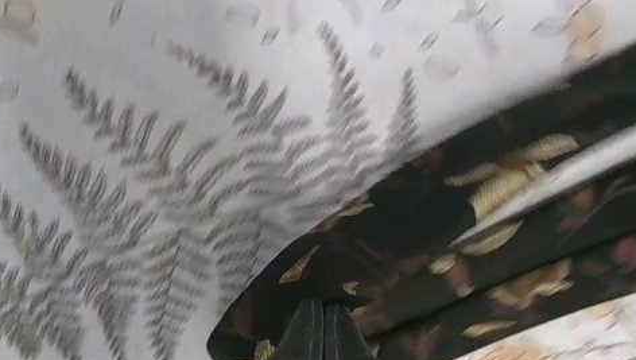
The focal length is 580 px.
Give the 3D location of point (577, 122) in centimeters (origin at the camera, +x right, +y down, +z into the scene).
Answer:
(8.0, -1.8, 17.8)

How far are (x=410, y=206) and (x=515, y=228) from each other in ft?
0.124

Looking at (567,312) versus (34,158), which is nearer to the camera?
(34,158)

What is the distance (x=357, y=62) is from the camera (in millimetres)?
173

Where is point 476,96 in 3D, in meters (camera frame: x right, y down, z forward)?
(0.048, -0.025, 0.179)

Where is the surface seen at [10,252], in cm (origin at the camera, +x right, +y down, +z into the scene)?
(-8.7, 2.1, 16.5)

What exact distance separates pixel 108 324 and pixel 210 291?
0.032m

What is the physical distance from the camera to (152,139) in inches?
6.61

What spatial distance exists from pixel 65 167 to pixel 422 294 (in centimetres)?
11.2

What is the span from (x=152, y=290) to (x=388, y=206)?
75 millimetres

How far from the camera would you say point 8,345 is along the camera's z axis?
0.550 feet

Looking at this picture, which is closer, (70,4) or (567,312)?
(70,4)

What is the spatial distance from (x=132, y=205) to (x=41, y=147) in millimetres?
29

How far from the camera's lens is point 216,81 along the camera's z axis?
16.9cm

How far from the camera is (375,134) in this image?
176mm

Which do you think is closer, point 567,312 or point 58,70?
point 58,70

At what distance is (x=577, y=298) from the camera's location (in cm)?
18.9

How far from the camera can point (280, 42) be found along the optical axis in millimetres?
170

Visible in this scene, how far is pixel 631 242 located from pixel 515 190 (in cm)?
4.7

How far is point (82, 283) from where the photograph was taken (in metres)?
0.169

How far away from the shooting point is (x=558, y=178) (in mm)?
186
